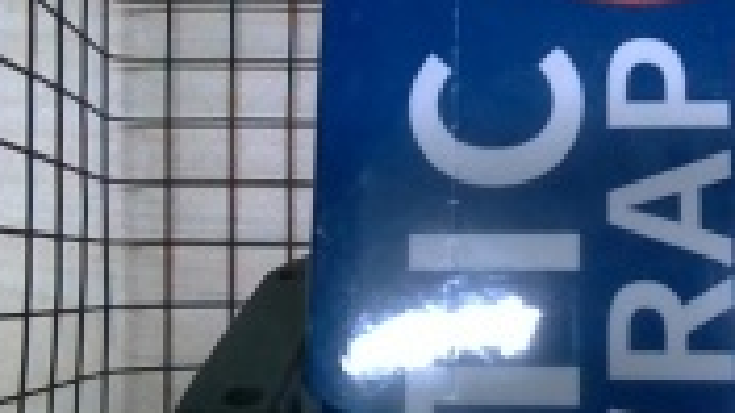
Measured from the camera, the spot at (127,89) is 19.9 cm away.
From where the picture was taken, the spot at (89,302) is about 19.5 cm away.
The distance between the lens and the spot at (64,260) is 19.6 cm.
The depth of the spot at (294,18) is 20.0 cm.
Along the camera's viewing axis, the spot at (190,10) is 20.0 cm out.
